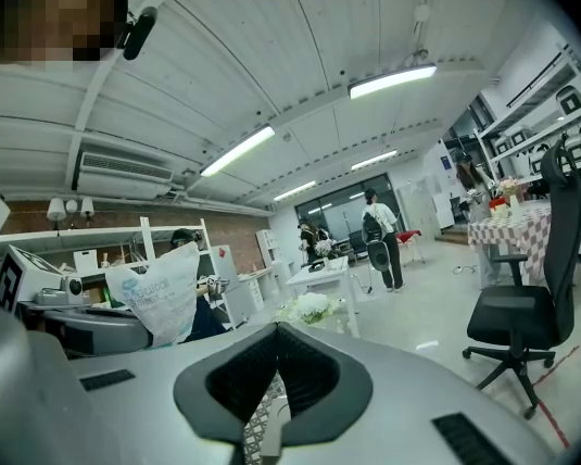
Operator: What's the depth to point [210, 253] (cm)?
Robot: Approx. 246.2 cm
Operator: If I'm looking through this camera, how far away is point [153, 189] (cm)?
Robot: Approx. 198.4 cm
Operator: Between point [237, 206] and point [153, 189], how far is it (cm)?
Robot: Approx. 208.7 cm
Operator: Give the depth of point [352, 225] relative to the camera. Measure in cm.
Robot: Approx. 466.1 cm
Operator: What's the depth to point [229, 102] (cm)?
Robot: Approx. 156.3 cm
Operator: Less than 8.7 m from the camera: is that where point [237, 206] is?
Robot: Yep
